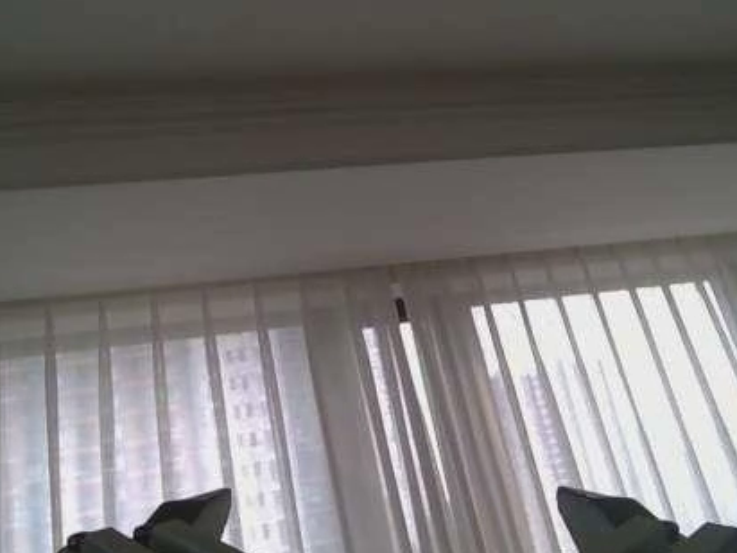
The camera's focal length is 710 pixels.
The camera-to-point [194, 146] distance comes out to 194 cm.
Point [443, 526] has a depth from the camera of 247 cm.
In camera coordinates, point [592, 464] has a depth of 270 cm.
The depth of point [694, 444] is 280 cm.
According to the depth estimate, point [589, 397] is 283 cm from the camera.
